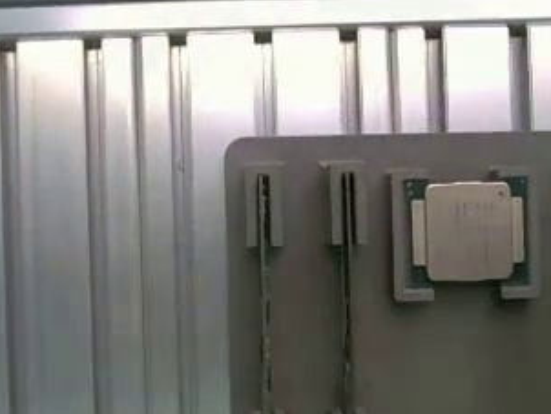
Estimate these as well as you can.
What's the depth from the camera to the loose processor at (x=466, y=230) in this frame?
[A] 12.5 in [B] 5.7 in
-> A
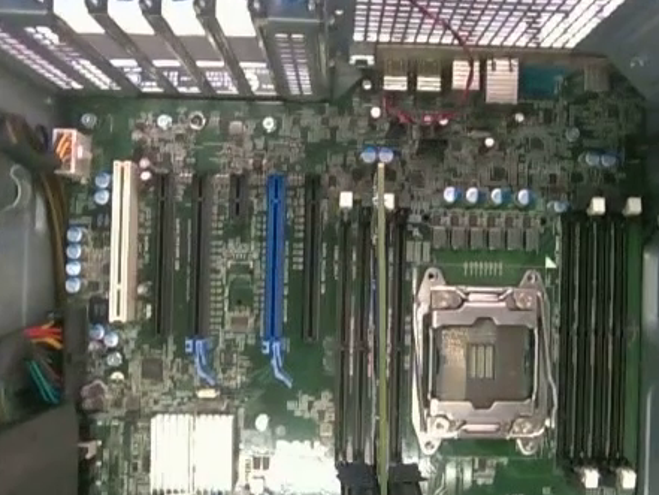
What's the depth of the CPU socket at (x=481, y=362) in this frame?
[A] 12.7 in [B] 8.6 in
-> A
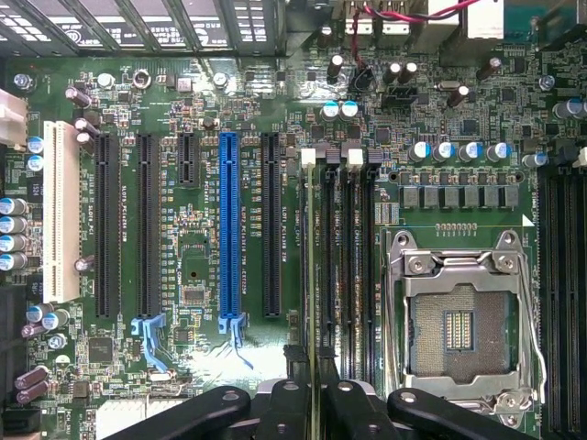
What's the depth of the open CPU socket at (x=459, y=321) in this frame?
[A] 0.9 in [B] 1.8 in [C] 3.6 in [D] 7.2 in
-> D
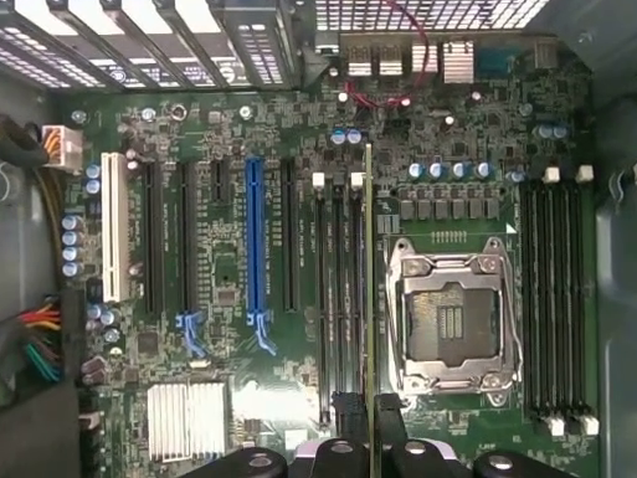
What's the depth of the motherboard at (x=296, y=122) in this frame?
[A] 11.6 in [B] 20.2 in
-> A
